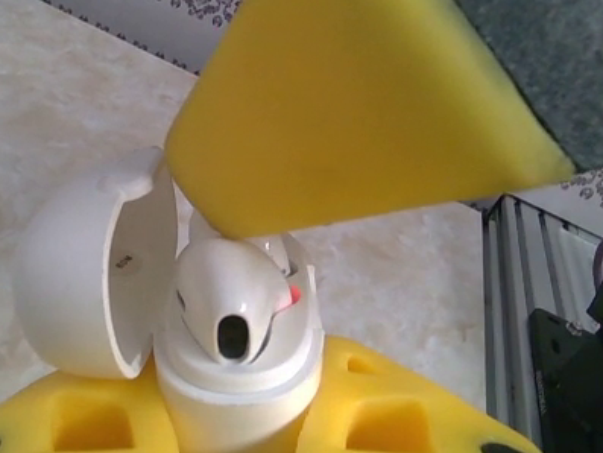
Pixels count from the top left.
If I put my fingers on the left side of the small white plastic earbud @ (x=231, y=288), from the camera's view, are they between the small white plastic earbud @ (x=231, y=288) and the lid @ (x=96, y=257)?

yes

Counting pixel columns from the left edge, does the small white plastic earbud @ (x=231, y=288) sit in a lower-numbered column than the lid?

no

